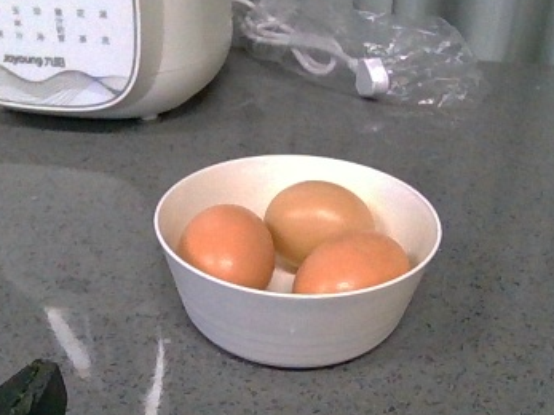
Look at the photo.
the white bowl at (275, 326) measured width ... 102 mm
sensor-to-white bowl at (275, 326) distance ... 228 mm
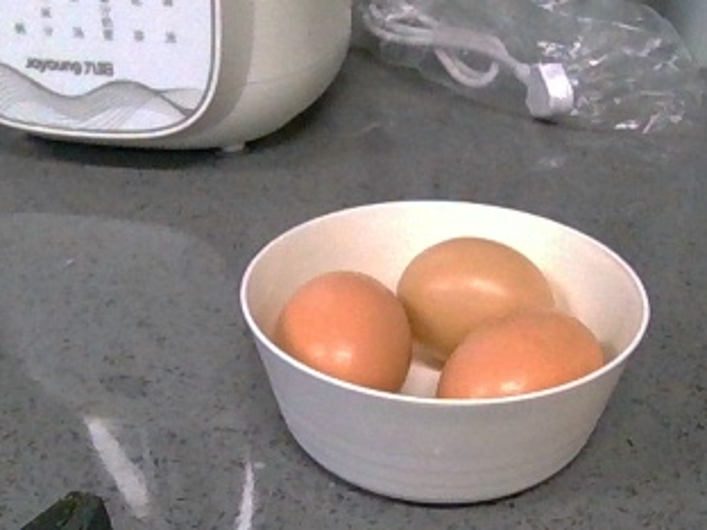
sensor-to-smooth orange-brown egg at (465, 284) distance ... 279 mm
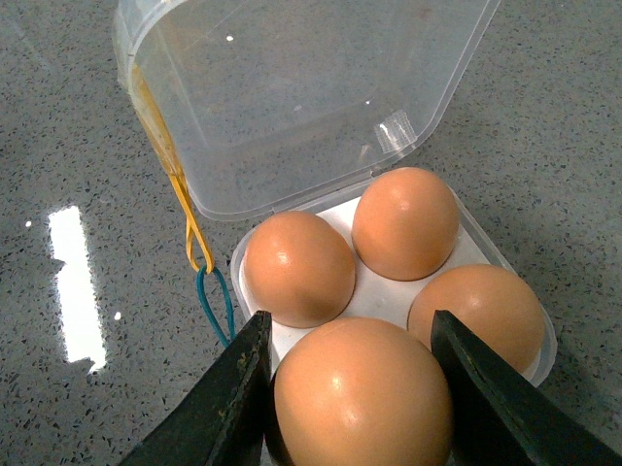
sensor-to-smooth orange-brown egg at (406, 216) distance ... 137 mm
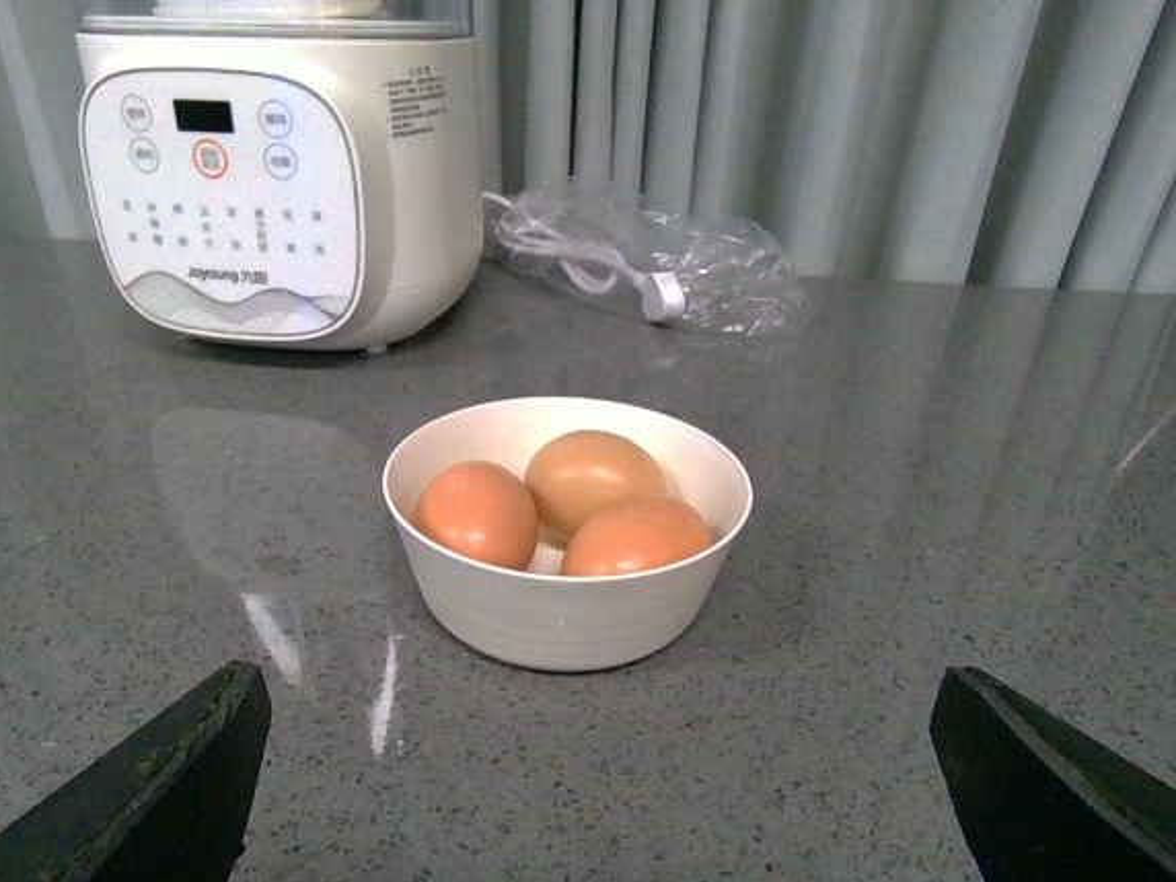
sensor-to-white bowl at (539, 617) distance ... 227 mm
